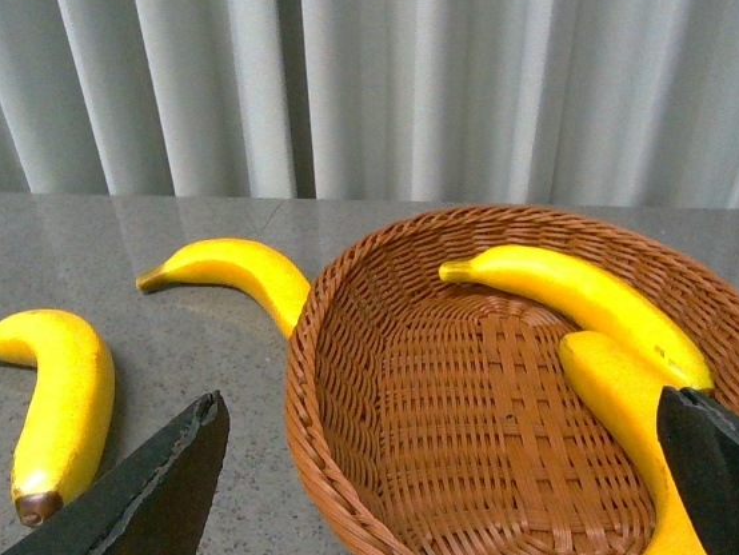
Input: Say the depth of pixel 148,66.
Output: 614 mm
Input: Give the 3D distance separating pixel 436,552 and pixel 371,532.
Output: 72 mm
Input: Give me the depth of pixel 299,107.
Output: 608 mm
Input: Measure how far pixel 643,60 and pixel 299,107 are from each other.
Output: 377 mm
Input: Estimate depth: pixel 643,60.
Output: 557 mm
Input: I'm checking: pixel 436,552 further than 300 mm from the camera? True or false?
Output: false
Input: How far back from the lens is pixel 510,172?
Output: 632 mm
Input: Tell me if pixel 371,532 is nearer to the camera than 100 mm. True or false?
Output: false
